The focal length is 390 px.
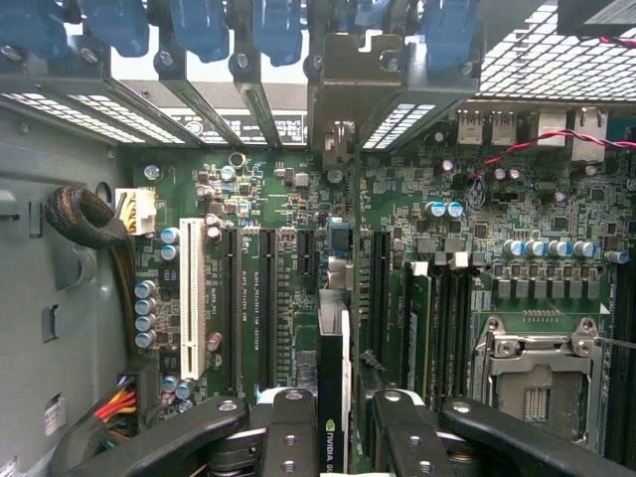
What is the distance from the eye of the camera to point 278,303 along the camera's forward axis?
0.721 feet

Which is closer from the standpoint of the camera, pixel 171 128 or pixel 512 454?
pixel 512 454

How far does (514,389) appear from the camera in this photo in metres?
0.224

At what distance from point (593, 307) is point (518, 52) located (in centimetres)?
16.8

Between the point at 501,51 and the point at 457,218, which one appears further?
the point at 457,218

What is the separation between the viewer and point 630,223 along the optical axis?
0.728 ft

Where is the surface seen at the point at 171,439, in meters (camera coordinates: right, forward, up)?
(-0.032, 0.084, -0.043)

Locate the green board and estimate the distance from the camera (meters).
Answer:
[278, 198], 0.216 meters

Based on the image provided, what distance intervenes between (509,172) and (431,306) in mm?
84

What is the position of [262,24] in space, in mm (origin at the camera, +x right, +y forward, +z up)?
(-13, 91, 51)

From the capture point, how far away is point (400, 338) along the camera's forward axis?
221mm

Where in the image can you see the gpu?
[333, 357]

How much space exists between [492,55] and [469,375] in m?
0.169

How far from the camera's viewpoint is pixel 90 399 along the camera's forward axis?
187mm

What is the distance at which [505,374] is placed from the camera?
0.223 metres

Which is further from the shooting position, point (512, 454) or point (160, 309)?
point (160, 309)

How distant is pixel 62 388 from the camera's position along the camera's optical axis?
16.6cm

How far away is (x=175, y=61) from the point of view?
4.08 inches

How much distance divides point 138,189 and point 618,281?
27.0cm
